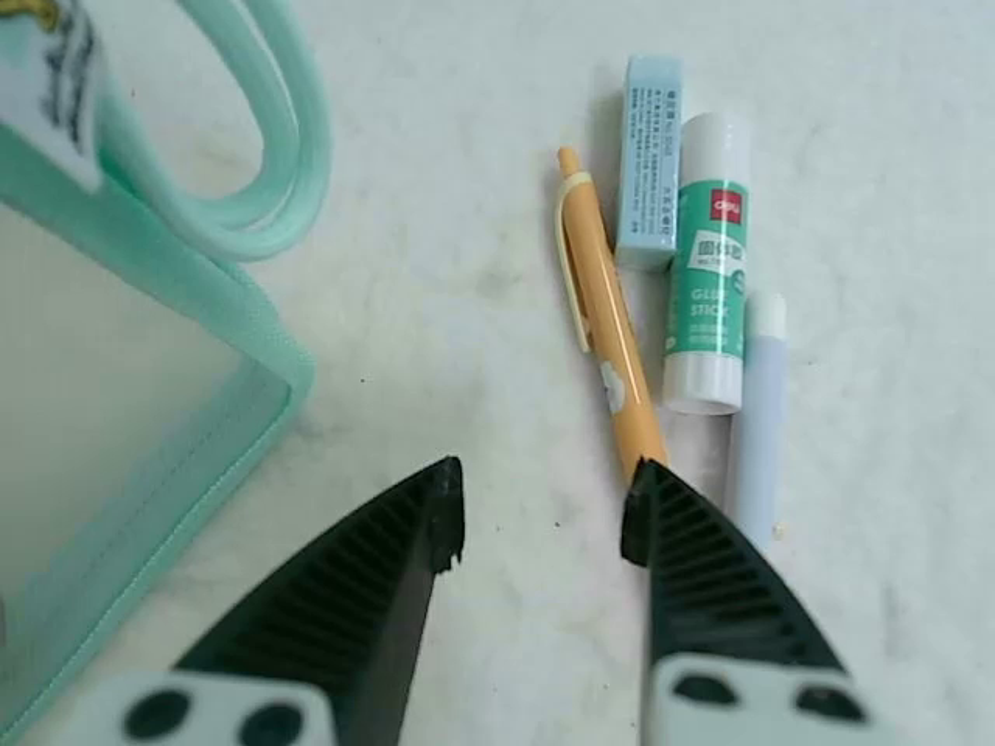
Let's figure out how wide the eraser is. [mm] 15 mm
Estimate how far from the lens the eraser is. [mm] 191 mm
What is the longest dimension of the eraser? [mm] 60 mm
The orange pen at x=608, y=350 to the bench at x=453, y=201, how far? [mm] 63 mm
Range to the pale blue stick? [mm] 180 mm
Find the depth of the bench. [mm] 203 mm
